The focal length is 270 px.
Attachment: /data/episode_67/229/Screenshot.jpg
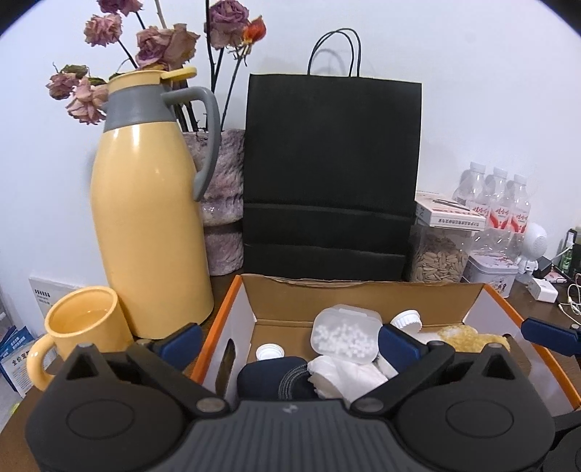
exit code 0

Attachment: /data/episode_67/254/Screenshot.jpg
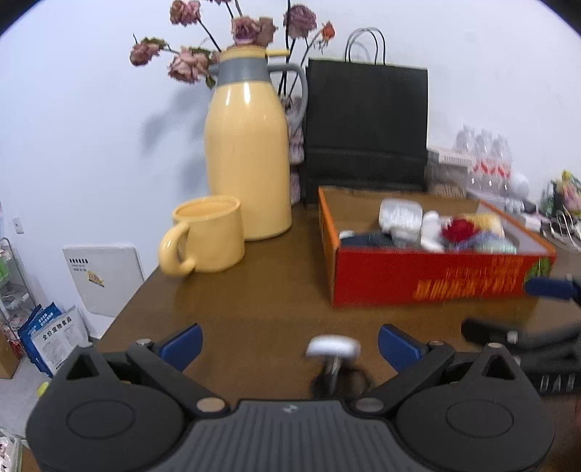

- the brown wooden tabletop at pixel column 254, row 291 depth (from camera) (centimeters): 31
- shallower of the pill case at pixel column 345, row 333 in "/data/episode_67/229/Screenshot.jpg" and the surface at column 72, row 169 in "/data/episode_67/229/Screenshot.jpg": pill case at pixel column 345, row 333 in "/data/episode_67/229/Screenshot.jpg"
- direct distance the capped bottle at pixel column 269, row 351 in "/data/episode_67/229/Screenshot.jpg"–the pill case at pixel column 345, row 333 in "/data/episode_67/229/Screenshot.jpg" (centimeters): 8
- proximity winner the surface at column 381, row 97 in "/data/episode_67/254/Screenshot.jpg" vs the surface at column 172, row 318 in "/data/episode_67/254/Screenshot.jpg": surface at column 172, row 318 in "/data/episode_67/254/Screenshot.jpg"
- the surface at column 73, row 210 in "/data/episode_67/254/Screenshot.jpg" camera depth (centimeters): 73
